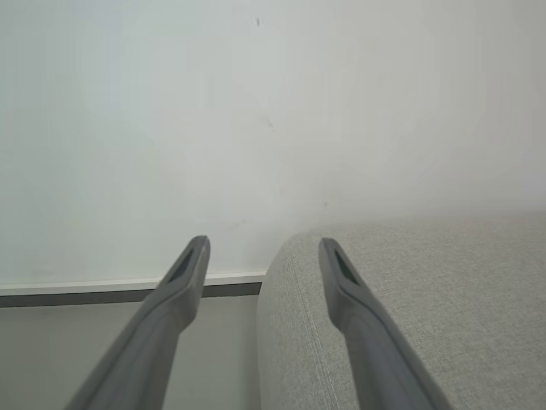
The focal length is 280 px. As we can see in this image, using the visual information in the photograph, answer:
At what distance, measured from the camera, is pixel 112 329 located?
0.609m

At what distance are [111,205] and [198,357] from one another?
0.368 m

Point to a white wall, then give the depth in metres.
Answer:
[188,114], 0.517 metres

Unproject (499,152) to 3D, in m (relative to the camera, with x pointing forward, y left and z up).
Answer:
(0.623, -0.503, 0.116)

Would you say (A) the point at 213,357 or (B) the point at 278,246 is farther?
(B) the point at 278,246

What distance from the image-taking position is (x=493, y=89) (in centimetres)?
56.0

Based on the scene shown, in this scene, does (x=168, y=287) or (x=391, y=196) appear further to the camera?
(x=391, y=196)

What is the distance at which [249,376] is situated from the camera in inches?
20.67

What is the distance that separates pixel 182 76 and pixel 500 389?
0.558m

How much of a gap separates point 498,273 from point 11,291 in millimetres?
924

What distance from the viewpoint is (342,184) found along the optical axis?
0.616 metres

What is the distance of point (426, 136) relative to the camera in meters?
0.588

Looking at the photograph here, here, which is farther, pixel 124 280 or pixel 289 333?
pixel 124 280

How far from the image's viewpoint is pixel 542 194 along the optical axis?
2.243 feet

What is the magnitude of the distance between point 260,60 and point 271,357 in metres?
0.461

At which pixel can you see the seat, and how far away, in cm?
(472, 295), 23.5 cm

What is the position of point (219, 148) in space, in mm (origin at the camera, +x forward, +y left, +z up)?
(551, 104, 109)

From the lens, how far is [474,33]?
512mm

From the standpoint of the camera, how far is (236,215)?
24.35 inches
